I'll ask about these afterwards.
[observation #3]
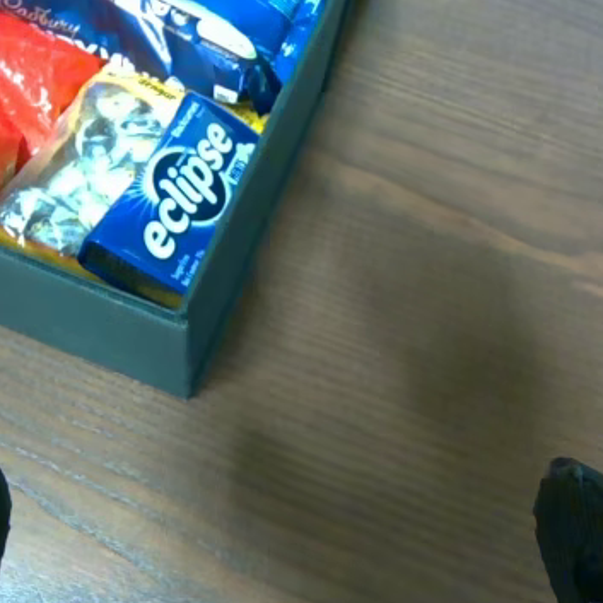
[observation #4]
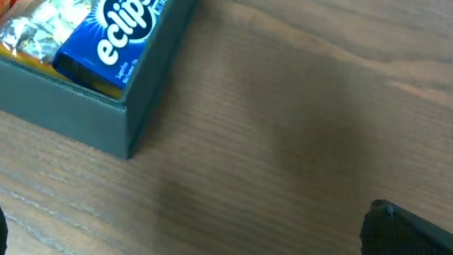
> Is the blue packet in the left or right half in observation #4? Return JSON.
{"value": "left"}
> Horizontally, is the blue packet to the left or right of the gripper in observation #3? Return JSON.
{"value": "left"}
